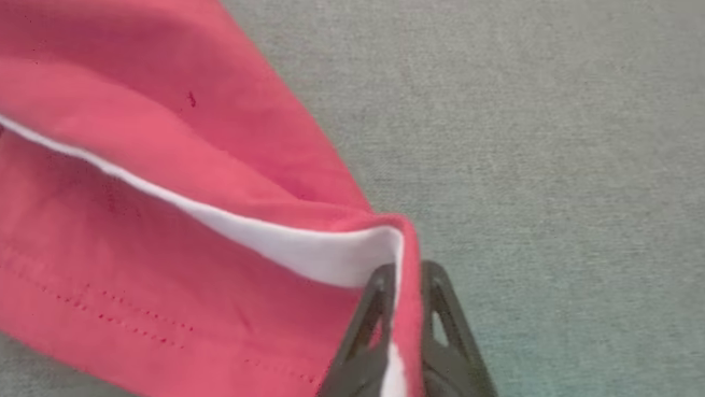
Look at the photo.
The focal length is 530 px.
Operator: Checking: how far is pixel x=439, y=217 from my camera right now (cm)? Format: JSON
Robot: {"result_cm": 16.8}
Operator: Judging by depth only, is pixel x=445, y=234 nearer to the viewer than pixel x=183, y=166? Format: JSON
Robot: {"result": false}
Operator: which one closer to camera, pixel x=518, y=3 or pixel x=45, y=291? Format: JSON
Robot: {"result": "pixel x=45, y=291"}
